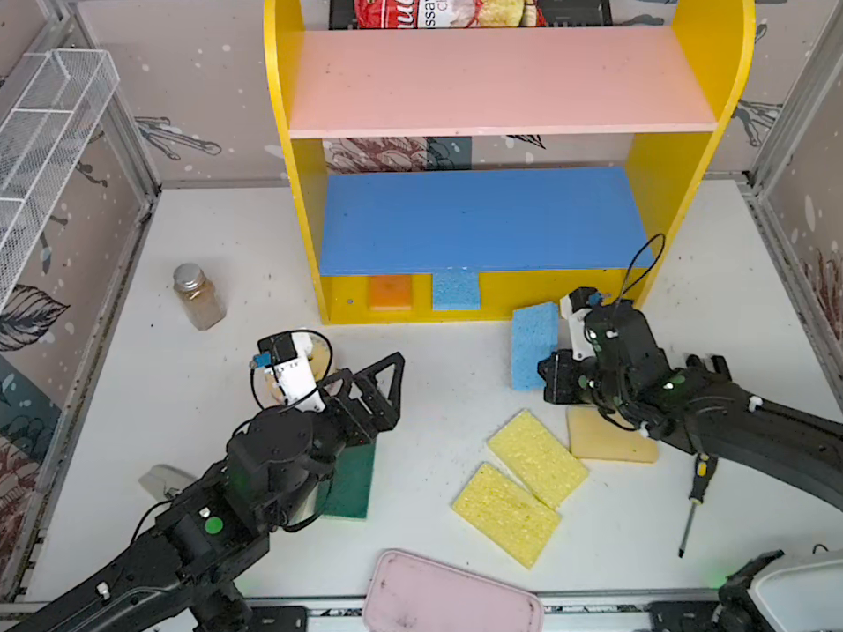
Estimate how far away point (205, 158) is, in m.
1.23
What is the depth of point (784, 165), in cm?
120.6
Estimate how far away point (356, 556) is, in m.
0.81
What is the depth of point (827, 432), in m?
0.52
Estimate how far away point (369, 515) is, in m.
0.84
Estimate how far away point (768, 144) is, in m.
1.21
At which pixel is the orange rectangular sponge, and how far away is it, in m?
(389, 293), 1.045 m
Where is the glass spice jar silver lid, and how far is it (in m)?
(204, 303), 0.983 m
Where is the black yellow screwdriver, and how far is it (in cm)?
(704, 469), 85.8 cm
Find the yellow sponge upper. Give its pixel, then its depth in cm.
(528, 447), 88.8 cm
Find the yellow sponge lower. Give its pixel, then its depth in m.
(513, 518), 0.827 m
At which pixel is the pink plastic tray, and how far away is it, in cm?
(410, 600), 75.2 cm
